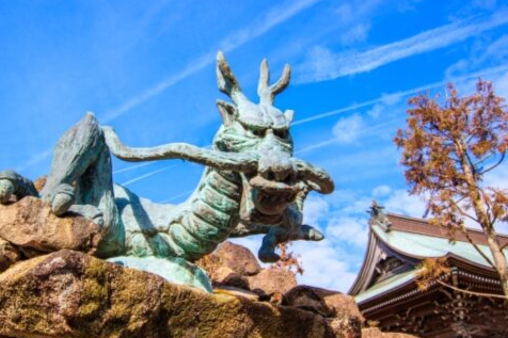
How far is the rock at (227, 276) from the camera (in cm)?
444.5
